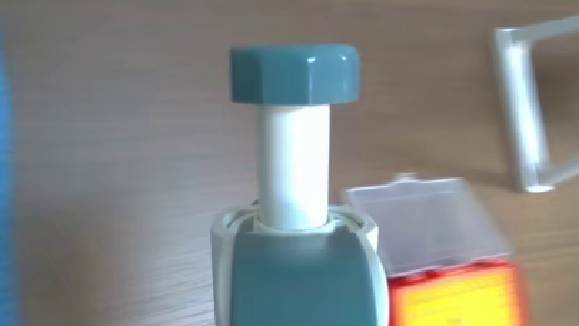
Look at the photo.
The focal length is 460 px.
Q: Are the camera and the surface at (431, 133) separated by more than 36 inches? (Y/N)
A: N.
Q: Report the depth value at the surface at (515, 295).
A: 15.3 inches.
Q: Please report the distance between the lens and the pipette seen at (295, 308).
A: 2.6 inches.
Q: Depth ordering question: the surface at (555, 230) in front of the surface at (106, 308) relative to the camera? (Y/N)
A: N.
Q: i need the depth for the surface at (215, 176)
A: 14.0 inches.
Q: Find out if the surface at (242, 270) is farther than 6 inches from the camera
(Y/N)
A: N.
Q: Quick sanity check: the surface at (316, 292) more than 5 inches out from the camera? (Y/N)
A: N.
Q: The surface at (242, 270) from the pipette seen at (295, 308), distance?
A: 0.4 inches.
